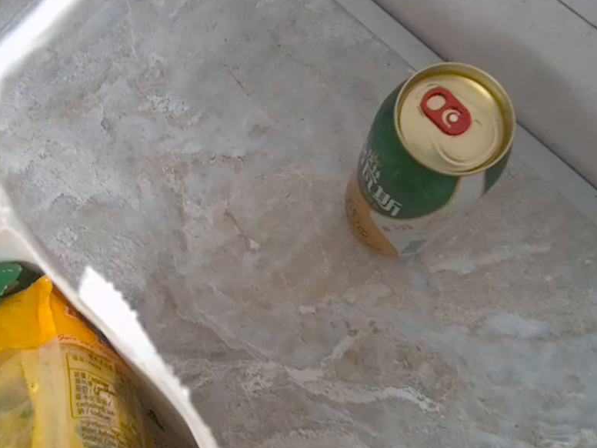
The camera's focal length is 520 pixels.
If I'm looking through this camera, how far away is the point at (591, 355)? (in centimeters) 34.7 cm
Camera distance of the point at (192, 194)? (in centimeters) 35.9 cm
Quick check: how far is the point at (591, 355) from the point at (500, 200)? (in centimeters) 10.4 cm
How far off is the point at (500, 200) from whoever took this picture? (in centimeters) 37.4 cm
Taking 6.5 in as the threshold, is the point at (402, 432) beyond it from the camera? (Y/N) Y
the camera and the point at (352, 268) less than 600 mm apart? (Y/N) Y
